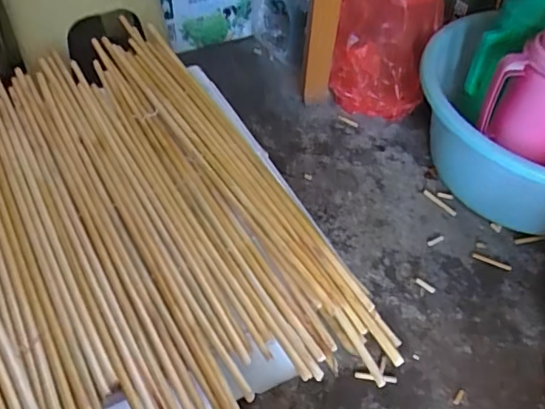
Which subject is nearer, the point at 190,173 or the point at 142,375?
the point at 142,375

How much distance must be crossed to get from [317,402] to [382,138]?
1.807 feet

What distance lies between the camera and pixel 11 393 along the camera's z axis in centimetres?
46.4

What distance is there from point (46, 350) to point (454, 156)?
0.681 meters

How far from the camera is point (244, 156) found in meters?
0.657

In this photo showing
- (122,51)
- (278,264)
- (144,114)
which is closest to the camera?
(278,264)

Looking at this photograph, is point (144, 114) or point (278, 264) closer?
point (278, 264)

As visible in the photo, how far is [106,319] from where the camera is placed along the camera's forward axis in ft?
1.705

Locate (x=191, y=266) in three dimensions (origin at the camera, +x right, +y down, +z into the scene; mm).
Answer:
(-86, 68, 566)

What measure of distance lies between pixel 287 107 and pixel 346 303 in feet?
2.279

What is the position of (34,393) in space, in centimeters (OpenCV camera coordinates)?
(-20.9, 16.7, 46.5)

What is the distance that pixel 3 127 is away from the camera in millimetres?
703

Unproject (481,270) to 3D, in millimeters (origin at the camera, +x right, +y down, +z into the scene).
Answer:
(359, 113, 867)

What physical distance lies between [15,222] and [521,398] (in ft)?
2.276

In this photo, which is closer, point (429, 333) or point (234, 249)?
point (234, 249)

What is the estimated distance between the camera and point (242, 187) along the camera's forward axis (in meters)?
0.621

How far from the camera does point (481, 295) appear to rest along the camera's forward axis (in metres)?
0.816

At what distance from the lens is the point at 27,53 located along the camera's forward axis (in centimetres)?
94.3

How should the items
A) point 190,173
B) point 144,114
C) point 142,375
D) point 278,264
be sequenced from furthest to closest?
point 144,114, point 190,173, point 278,264, point 142,375

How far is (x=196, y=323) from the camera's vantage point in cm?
52.4

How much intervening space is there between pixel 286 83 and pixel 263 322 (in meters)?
0.753

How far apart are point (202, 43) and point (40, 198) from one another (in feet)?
2.358

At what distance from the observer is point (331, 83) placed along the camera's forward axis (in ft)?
3.536
